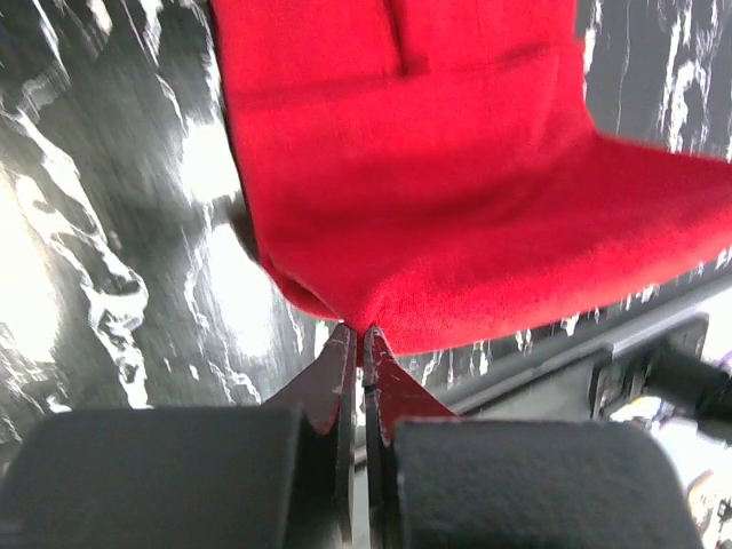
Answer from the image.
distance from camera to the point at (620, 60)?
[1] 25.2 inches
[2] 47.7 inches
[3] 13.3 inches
3
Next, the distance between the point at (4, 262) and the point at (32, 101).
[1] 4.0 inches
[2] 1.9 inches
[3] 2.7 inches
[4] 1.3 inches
3
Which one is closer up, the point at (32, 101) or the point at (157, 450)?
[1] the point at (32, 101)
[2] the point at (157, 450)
2
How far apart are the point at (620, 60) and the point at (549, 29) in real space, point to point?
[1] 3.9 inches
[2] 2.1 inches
1
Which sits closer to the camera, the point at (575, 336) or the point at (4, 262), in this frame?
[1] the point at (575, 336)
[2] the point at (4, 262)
2
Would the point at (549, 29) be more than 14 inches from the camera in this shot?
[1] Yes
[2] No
2
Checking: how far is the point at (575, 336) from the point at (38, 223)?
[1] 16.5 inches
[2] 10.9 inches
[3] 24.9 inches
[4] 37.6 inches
1
